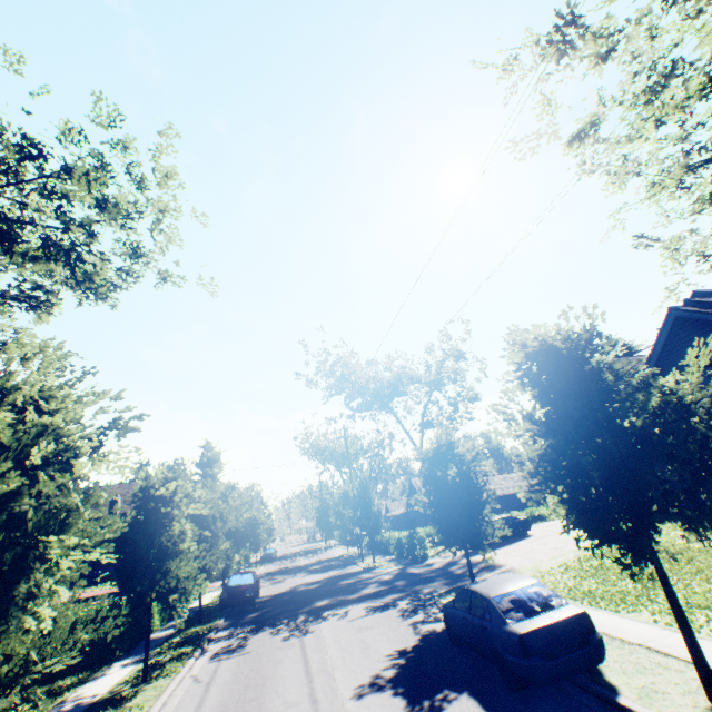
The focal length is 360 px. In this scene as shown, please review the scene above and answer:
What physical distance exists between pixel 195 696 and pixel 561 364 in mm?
12367

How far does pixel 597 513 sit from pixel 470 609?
4.14 m

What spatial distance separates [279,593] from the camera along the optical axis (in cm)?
2259

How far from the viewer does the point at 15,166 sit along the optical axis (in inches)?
421

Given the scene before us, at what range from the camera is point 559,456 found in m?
7.16

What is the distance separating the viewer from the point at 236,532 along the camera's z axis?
2492 centimetres

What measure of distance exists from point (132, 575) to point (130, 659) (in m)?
4.81

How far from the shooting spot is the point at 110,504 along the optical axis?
43000 millimetres

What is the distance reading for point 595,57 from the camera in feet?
23.0

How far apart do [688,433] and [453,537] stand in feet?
27.9

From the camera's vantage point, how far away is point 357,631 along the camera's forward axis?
12469 millimetres

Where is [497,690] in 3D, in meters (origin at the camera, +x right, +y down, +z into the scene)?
(2.88, 6.80, 7.24)

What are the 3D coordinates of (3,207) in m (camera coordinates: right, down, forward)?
(-9.68, -4.08, 9.79)

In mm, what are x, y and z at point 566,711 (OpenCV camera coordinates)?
(3678, 6201, 6211)

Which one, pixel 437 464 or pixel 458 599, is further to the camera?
pixel 437 464

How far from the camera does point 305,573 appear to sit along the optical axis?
3006cm

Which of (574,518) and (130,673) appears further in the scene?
(130,673)

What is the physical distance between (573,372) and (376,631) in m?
10.9

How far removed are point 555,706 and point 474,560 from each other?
16771mm

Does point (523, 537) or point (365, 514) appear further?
point (365, 514)

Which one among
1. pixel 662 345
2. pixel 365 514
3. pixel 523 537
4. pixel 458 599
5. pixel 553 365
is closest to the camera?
pixel 553 365

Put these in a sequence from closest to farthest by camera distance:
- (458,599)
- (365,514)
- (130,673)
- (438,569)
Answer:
(458,599) < (130,673) < (438,569) < (365,514)

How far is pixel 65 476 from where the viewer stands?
5250 millimetres
